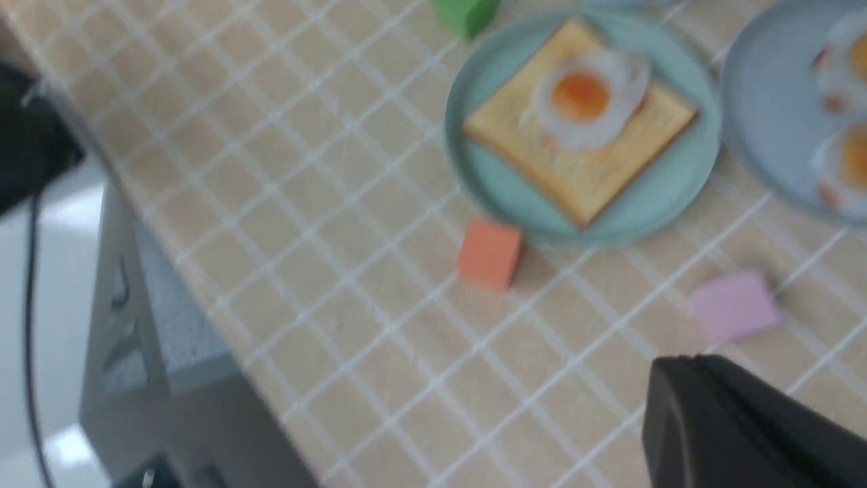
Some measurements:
Question: From the camera's viewpoint, on which side of the pink cube seen at column 733, row 300 is the orange-red block seen at column 492, row 239 not located: right or left?
Answer: Right.

Question: If this photo were printed on thin paper and held up to a light, would the pink cube seen at column 733, row 300 look to the right or left of the orange-red block seen at column 492, row 239 when seen from the back?
Answer: Left.

